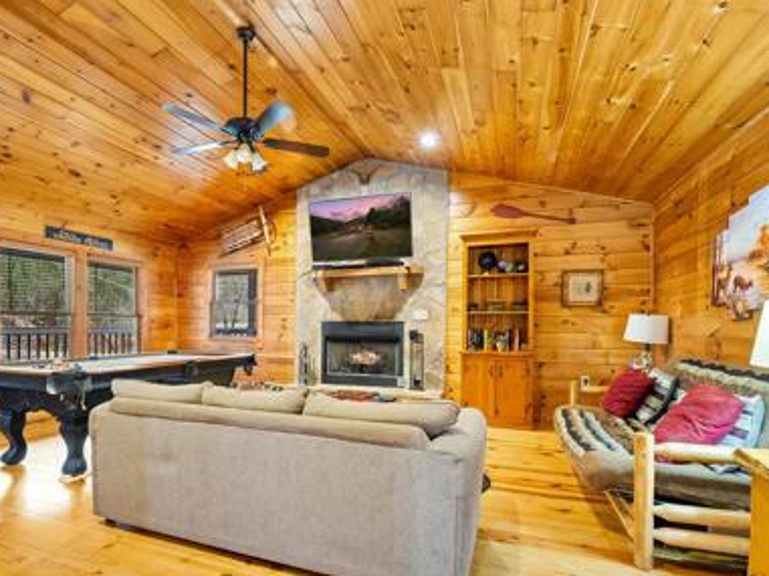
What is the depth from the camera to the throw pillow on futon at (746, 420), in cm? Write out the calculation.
Edge pixels: (757, 395), (737, 447)
Real size across the line of sight ~ 28.2 cm
Size in pixels = sqrt((757 - 737)**2 + (447 - 395)**2) = 56 px
Focal length ~ 470 px
Distance from the camera = focal length * real size / size in pixels = 470 * 28.2 / 56 = 236.7 cm
